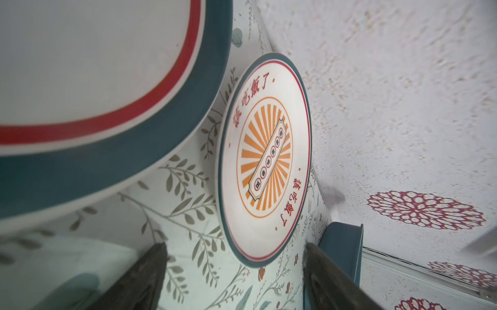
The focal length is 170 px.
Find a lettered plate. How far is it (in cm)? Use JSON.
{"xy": [263, 163], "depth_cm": 16.7}
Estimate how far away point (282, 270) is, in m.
0.236
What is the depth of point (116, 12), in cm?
7.0
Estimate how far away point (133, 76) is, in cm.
7.5
